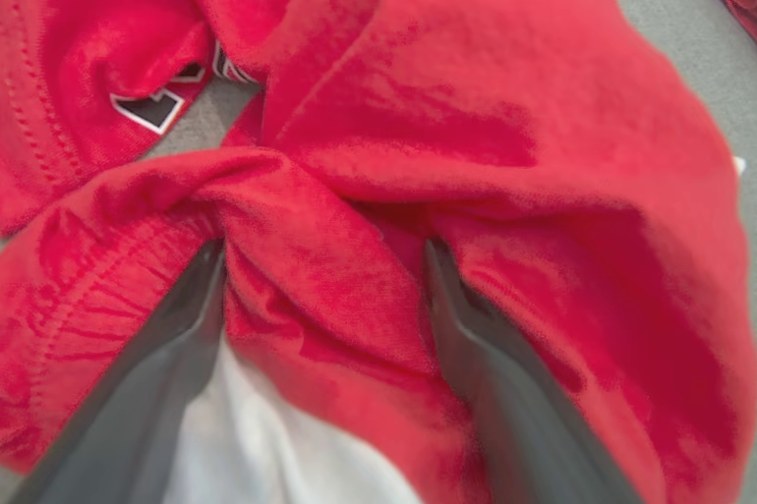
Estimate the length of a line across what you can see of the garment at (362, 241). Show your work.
True size ≈ 13.0 cm
Edge pixels: (9, 242), (745, 240)
Size in pixels = sqrt((745 - 9)^2 + (242 - 240)^2) = 736 px
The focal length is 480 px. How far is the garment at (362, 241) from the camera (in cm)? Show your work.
Depth = focal length * true size / size in pixels = 480 * 13.0 / 736 = 8.5 cm
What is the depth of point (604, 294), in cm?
7.9
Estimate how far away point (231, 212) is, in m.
0.091
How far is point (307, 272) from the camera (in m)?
0.087
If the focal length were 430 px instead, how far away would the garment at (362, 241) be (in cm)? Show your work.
Depth = focal length * true size / size in pixels = 430 * 13.0 / 736 = 7.6 cm
